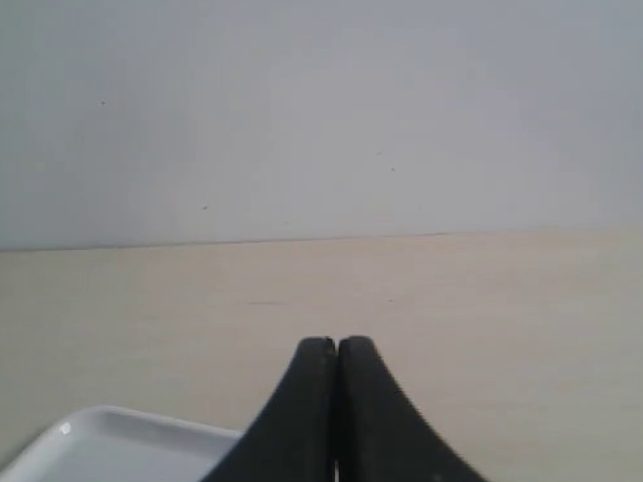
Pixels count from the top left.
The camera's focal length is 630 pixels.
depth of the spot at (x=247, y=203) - 70.3 cm.
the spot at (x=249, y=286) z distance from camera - 62.9 cm.
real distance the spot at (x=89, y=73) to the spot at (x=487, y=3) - 39.7 cm.
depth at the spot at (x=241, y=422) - 44.8 cm.
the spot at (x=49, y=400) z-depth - 48.0 cm.
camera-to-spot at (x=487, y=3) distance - 60.4 cm.
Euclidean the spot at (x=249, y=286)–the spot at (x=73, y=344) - 16.6 cm.
